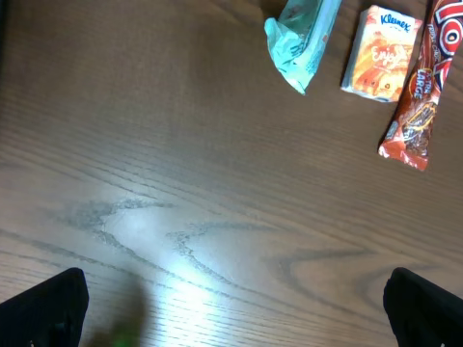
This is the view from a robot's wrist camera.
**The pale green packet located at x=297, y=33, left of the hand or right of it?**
right

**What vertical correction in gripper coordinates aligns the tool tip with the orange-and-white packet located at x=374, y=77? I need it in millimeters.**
up 27

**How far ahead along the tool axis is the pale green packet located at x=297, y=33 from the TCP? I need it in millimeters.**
220

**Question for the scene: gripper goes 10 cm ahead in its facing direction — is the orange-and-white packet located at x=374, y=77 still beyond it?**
yep

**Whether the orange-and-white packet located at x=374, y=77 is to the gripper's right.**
yep

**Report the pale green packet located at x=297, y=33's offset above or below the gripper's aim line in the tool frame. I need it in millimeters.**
up 63

